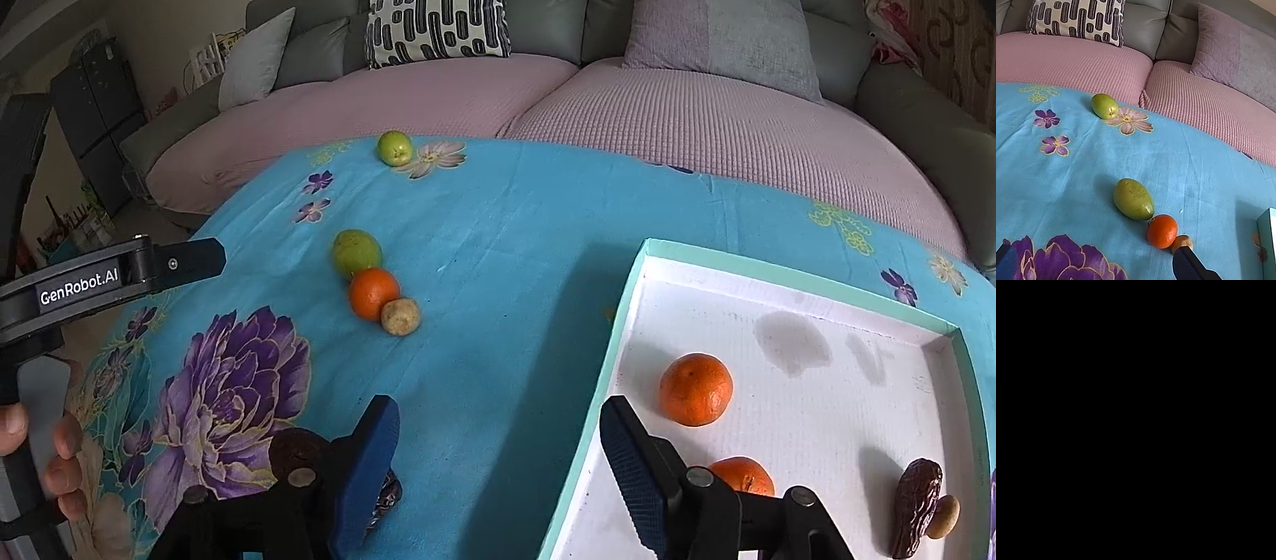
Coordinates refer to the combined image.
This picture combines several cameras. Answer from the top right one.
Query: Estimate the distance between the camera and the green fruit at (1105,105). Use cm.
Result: 34.7 centimeters
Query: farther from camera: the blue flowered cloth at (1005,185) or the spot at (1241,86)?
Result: the spot at (1241,86)
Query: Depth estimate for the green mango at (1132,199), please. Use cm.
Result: 21.8 centimeters
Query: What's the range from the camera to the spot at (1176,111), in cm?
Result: 49.3 centimeters
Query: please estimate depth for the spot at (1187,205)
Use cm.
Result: 26.7 centimeters
